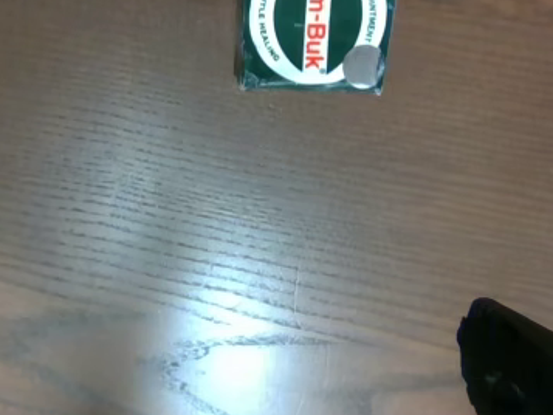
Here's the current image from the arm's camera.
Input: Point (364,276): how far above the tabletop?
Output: 0.0 centimetres
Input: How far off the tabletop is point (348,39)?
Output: 2.4 centimetres
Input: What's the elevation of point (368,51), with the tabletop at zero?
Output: 2.5 centimetres
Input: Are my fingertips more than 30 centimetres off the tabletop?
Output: nope
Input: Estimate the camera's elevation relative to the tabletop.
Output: 23.4 centimetres
